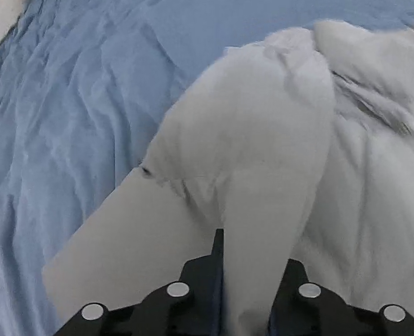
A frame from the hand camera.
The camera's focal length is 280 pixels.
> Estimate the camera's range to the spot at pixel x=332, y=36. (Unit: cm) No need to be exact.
About 22 cm.
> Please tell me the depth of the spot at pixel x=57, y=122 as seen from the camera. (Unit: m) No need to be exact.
About 0.34 m.
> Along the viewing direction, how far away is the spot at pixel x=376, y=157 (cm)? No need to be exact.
About 16 cm.
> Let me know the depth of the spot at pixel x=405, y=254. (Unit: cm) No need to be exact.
About 13 cm.
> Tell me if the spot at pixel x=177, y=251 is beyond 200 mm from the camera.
Nope.
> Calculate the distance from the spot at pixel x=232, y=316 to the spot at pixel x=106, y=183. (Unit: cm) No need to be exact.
About 20 cm.
